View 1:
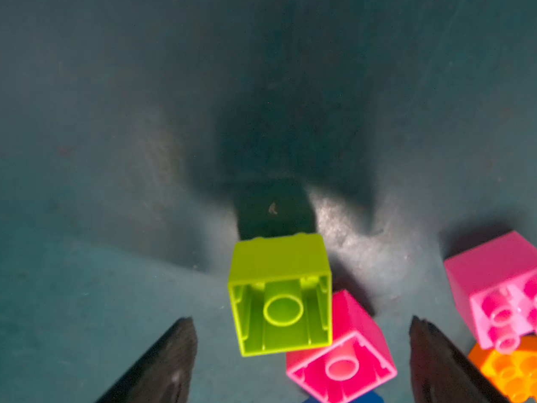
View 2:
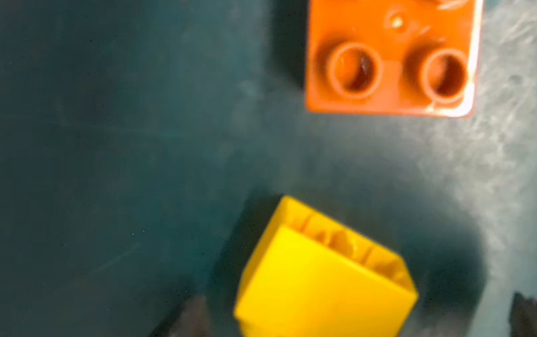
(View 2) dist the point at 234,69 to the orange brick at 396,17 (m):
0.04
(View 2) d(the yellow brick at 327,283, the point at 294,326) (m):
0.01
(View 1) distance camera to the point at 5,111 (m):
0.09
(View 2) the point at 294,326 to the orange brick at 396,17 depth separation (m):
0.02
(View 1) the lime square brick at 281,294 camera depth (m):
0.09
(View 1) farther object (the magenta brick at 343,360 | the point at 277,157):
magenta brick at 343,360
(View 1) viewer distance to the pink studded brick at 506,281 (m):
0.09
